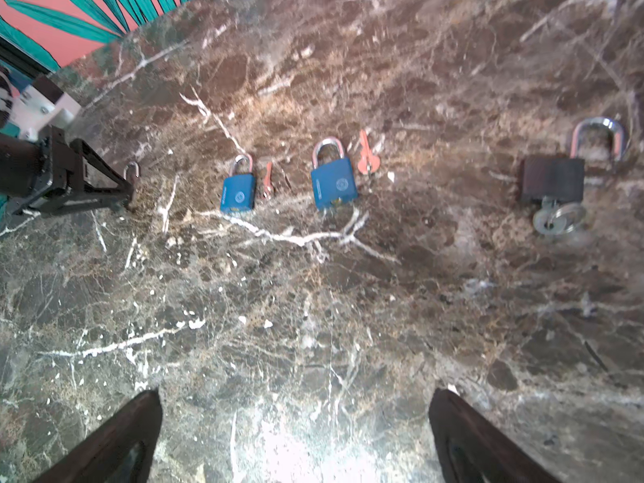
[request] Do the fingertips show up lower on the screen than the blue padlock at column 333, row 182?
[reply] yes
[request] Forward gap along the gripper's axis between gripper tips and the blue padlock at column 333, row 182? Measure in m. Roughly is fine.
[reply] 0.18
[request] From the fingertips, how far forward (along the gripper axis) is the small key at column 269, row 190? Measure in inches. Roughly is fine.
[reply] 8
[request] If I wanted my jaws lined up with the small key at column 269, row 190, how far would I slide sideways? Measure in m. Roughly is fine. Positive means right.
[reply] -0.02
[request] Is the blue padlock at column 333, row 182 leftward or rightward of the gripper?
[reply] right
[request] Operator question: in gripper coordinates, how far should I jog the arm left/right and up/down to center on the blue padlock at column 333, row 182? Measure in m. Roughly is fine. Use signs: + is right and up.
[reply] 0.04, 0.03
